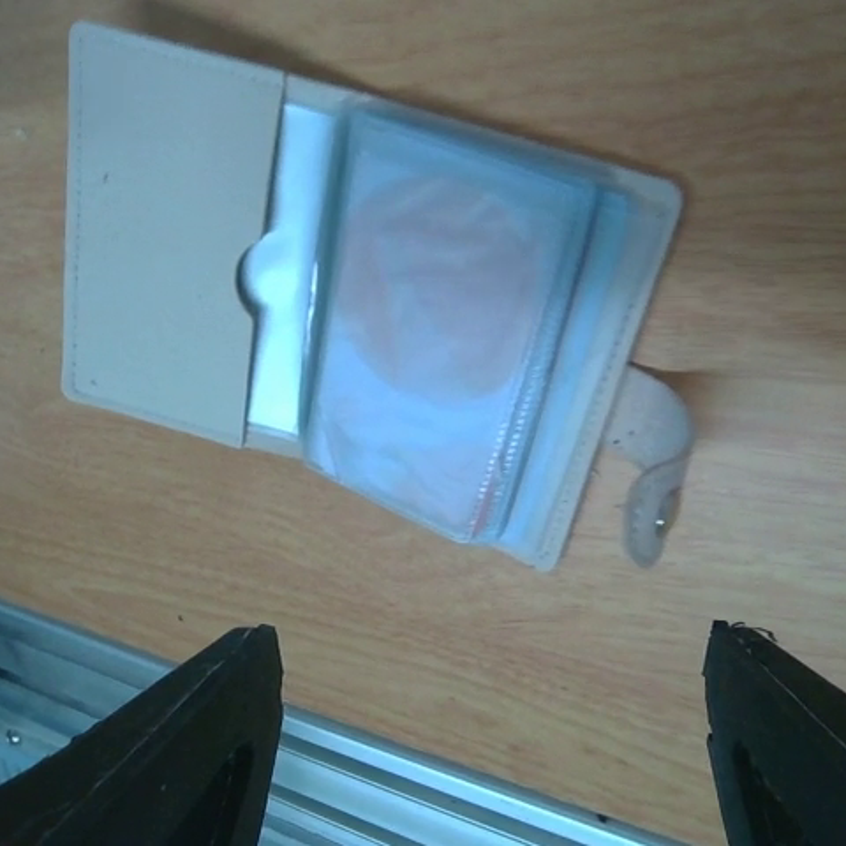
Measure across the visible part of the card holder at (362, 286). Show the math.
Real span ≈ 9.8 cm
Edge pixels: (316, 469), (418, 112)
Span in pixels = √((418 − 316)² + (469 − 112)²) = 371 px
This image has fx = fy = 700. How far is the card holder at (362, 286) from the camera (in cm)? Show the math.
Depth = focal length × real span / span in pixels = 700 × 9.8 / 371 = 18.5 cm
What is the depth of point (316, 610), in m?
0.24
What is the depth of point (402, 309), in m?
0.17
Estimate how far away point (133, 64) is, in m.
0.17
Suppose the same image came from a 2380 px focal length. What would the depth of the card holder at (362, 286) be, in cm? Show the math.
Depth = focal length × real span / span in pixels = 2380 × 9.8 / 371 = 62.9 cm
